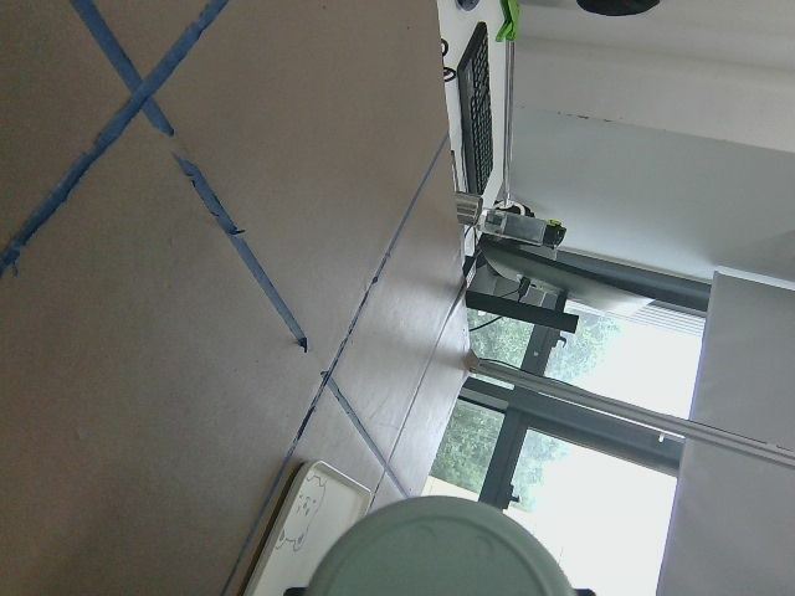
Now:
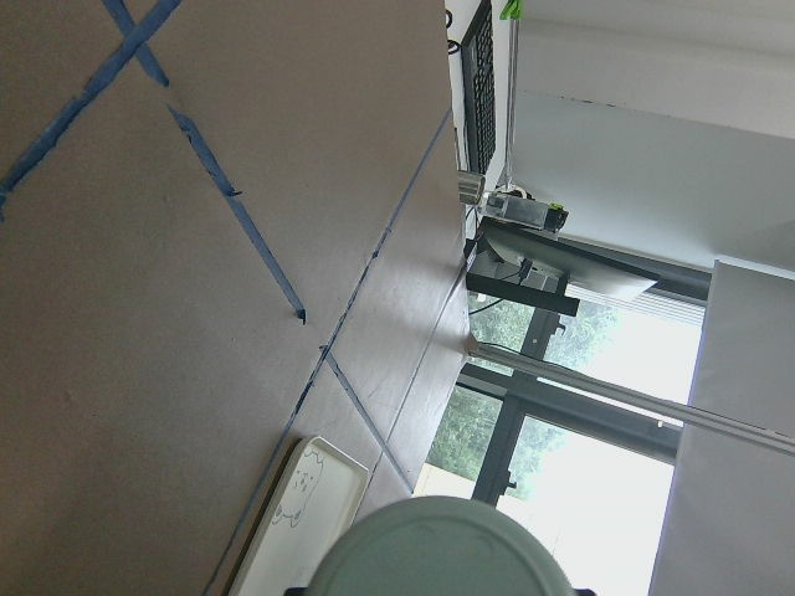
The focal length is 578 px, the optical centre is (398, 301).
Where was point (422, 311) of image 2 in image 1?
[422, 331]
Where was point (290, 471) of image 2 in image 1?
[292, 496]
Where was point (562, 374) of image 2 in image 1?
[563, 390]
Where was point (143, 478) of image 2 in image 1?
[149, 510]
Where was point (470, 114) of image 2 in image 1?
[467, 135]
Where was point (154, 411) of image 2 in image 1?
[160, 445]
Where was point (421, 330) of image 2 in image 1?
[421, 350]
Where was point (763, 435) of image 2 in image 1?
[764, 449]
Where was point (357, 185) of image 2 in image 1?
[356, 214]
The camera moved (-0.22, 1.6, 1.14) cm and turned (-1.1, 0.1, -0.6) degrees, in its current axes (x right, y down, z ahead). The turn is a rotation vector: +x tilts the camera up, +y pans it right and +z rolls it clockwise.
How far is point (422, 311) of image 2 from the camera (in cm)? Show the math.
Same point in image 1: (422, 331)
Lens distortion: small
Without the rotation = (422, 331) rotated by (1.1, -0.1, 0.6) degrees = (421, 320)
Shift in y = 320 - 311 = 9 px, too small to triangulate
Depth by eye ≈ 97.1 cm
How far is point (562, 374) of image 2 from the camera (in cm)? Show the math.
Same point in image 1: (563, 390)
Lens distortion: small
Without the rotation = (563, 390) rotated by (1.1, -0.1, 0.6) degrees = (561, 380)
Shift in y = 380 - 374 = 6 px, too small to triangulate
Depth by eye ≈ 141.9 cm
